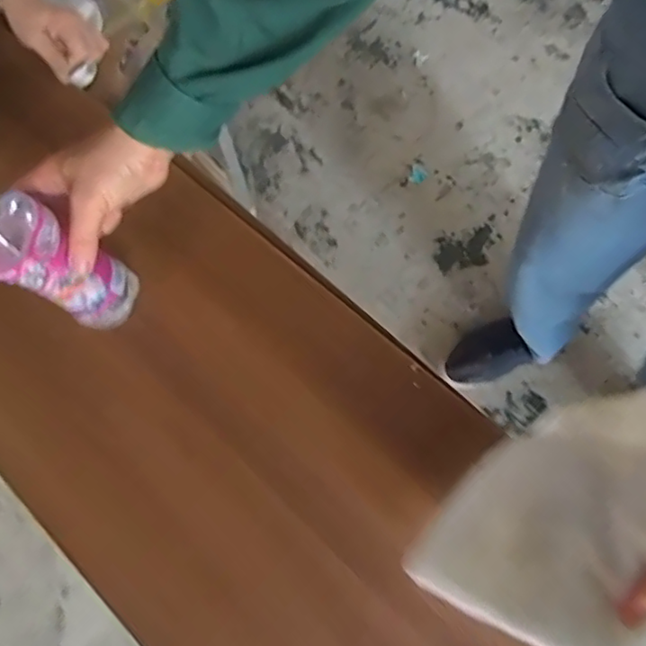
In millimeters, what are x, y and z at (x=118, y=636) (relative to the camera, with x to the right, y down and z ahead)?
(-342, 519, 1079)

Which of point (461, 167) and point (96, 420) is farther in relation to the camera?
point (461, 167)

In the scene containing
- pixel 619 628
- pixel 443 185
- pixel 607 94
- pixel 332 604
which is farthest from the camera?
pixel 443 185

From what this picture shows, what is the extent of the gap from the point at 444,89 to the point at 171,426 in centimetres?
108.0

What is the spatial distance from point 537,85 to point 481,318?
618 mm

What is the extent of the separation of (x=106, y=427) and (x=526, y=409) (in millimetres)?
784

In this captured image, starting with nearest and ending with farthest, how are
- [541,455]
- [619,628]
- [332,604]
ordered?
[619,628] < [541,455] < [332,604]

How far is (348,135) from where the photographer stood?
136.8 cm

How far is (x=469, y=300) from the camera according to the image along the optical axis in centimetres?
122.6

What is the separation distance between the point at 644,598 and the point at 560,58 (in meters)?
1.349

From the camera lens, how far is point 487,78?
4.577ft

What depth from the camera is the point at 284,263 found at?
678mm

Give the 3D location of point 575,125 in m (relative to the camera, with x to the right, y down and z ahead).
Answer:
(0.248, -0.194, 0.566)

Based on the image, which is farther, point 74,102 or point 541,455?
point 74,102

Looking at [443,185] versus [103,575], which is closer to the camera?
[103,575]

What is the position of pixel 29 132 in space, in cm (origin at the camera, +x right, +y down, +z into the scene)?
(-33.1, -21.5, 66.1)

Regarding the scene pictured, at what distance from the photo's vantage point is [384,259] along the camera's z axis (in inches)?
49.84

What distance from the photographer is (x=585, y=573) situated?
0.383 metres

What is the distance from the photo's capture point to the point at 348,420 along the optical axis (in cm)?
66.2

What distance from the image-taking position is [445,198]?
4.257 ft

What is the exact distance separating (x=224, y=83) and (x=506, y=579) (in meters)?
0.381

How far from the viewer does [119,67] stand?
0.716 m

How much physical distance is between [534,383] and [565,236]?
537 mm
